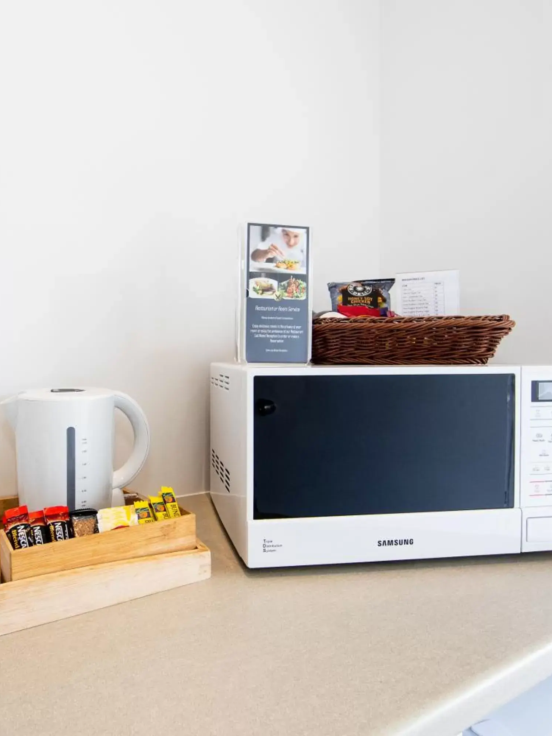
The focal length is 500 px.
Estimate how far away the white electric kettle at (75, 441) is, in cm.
77.8
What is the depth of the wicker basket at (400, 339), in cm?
78.7
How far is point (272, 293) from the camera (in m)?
0.80
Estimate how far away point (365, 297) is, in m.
0.89
